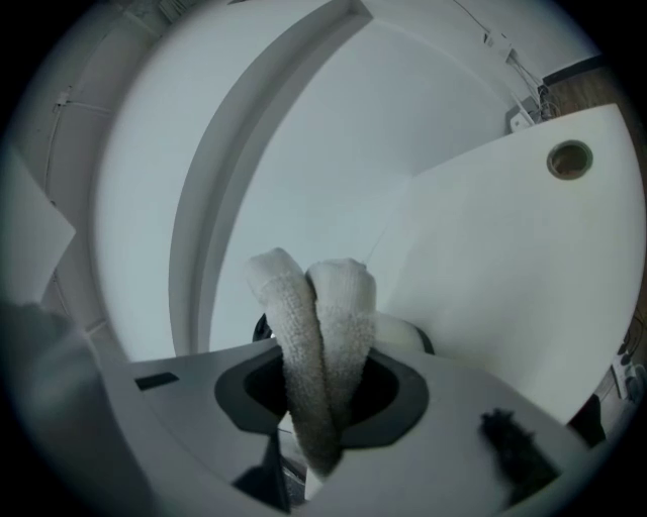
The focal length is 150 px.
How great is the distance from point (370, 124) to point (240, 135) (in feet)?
1.60

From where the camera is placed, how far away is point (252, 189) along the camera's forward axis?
0.50 m

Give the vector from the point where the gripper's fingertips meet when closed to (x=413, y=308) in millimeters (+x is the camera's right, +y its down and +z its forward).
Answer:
(168, 42, 136)

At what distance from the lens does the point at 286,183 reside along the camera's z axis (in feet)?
1.63

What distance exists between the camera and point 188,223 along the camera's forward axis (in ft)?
1.49

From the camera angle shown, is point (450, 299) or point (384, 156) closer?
point (450, 299)

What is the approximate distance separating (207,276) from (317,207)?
577 millimetres

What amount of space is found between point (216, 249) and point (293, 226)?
35.0 cm

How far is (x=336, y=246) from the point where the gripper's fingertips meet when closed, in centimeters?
45.3

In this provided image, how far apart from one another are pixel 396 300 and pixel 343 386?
27.5cm

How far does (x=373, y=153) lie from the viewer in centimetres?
46.6

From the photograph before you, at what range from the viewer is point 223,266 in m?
0.58

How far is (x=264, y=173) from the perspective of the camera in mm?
489

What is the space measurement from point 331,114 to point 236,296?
82.4 cm

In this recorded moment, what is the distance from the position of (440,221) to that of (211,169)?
0.71m

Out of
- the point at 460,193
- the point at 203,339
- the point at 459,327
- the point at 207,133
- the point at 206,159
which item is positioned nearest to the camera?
the point at 459,327

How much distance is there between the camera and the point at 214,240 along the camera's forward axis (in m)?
0.55

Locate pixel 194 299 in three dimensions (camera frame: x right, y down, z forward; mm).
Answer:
(-665, 227, 632)

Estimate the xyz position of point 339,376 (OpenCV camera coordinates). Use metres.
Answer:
(0.008, 0.066, 0.070)

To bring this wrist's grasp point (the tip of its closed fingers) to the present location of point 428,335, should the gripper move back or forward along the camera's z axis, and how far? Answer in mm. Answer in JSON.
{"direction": "forward", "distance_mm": 74}

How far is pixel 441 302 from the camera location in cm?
19.3

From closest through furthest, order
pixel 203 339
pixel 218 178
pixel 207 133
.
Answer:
pixel 207 133 < pixel 218 178 < pixel 203 339

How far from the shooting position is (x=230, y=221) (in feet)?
1.75

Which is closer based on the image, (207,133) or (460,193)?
(460,193)

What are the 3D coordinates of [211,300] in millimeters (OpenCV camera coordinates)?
(-541, 218, 626)

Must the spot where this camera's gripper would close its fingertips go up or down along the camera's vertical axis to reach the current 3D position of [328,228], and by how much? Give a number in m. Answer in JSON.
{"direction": "up", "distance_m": 0.148}

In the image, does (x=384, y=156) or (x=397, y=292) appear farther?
(x=384, y=156)
